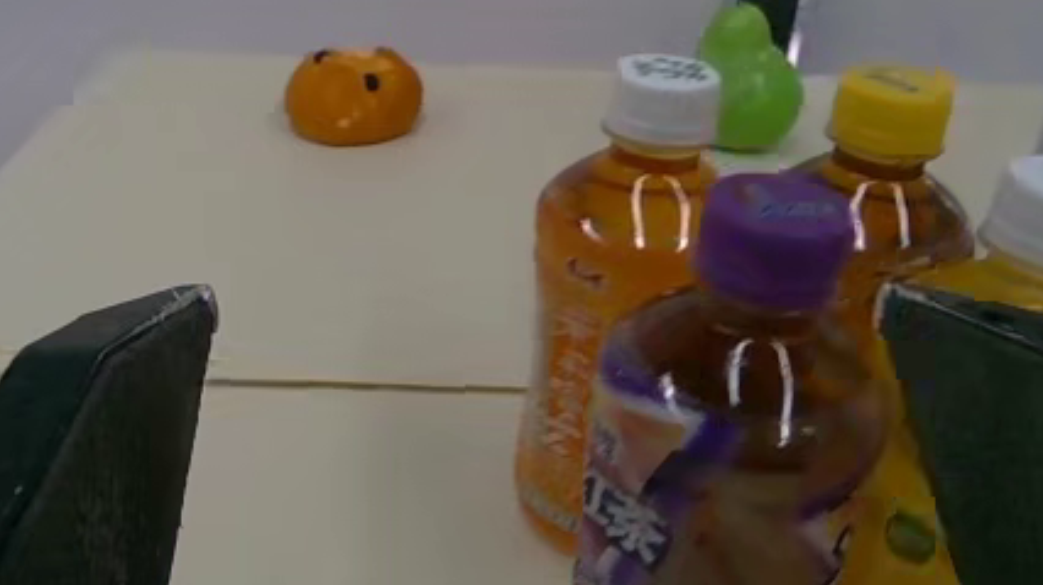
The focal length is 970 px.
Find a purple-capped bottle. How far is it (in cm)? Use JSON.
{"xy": [725, 493], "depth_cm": 18.8}
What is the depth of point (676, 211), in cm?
25.3
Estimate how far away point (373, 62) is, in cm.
57.9
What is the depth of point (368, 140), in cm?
57.4
